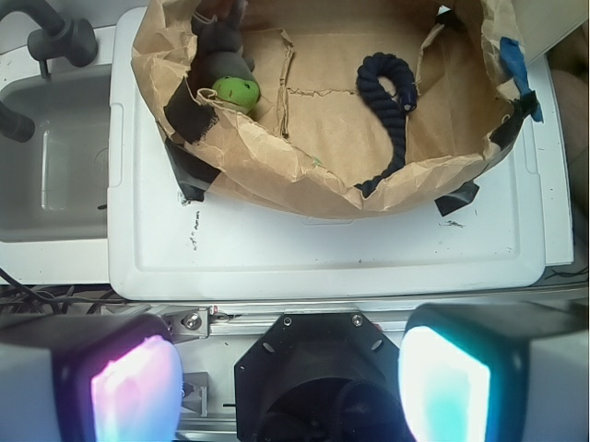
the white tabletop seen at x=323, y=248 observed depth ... 274 millimetres
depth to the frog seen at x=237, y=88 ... 240 millimetres
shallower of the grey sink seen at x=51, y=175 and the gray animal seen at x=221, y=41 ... the gray animal
